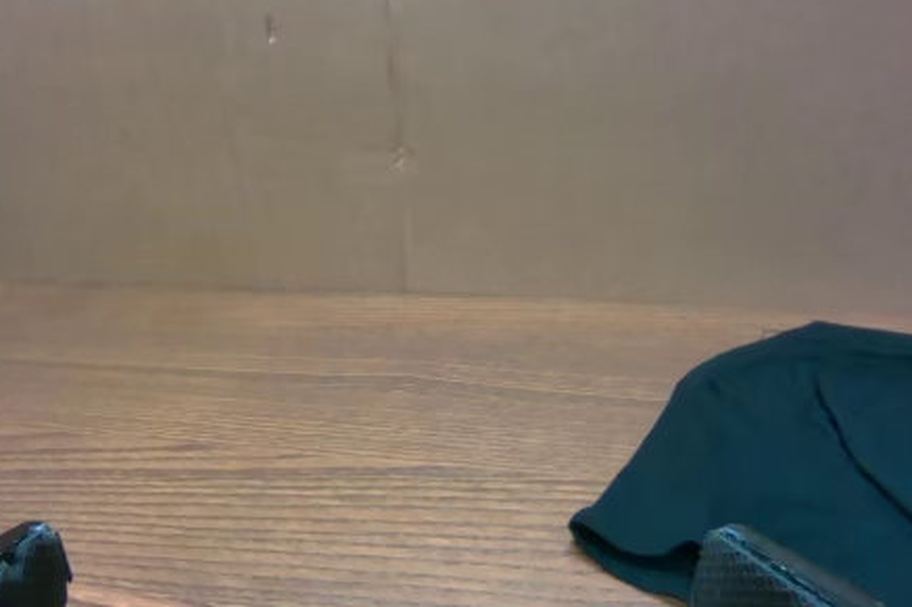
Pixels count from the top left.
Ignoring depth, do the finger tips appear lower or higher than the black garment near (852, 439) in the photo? lower
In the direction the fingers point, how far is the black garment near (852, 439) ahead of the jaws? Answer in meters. 0.260 meters
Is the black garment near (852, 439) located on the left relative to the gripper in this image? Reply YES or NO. NO
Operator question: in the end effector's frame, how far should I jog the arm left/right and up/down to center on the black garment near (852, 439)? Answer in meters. right 0.277 meters, down 0.162 meters
